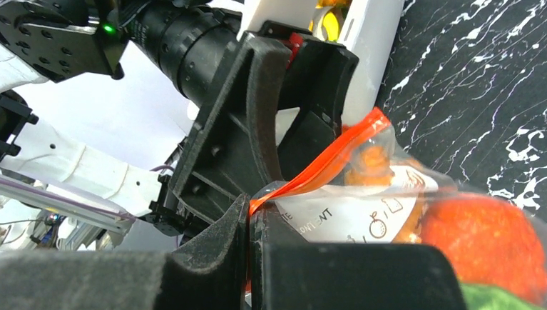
Q1. Does the spot at (470, 112) fall at a range of less than 50 cm from the camera? (yes/no)
A1. yes

Q2. Does the spot at (169, 233) fall at a range of less than 100 cm from the camera? (yes/no)
A2. yes

Q3. Does the spot at (20, 148) fall at a range of less than 22 cm from the camera? (yes/no)
A3. no

Q4. Does the spot at (276, 186) fall at a range of less than 26 cm from the camera? (yes/no)
A4. yes

Q5. Does the spot at (351, 122) fall at a range of less than 31 cm from the camera? (yes/no)
A5. no

Q6. Does the spot at (3, 233) fall at a range of less than 50 cm from the camera? (yes/no)
A6. no

Q7. How much distance separates the camera from the spot at (12, 39)? Report lengths in cm. A rough figure will do. Leave out the unit.
A7. 20

